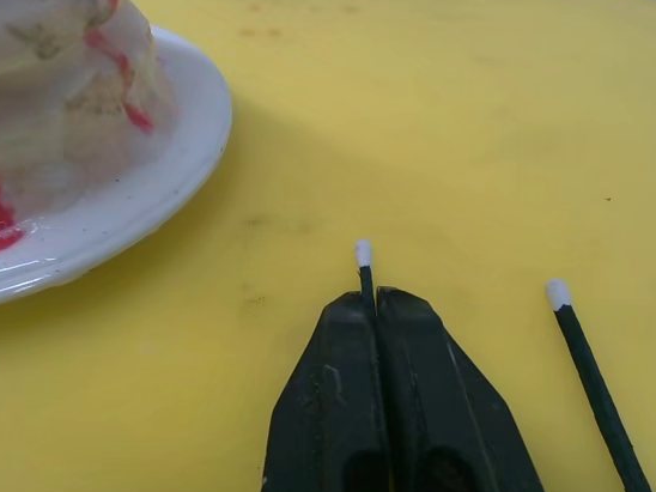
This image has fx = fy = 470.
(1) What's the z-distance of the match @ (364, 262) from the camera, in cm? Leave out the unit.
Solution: 10.8
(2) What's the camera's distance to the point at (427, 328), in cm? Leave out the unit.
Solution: 8.0
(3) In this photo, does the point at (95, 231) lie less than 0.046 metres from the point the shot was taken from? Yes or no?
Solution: No.
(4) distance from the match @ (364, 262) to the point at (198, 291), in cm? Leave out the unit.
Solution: 3.8
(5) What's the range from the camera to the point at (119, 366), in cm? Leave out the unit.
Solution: 9.0
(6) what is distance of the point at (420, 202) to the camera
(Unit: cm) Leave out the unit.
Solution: 12.8
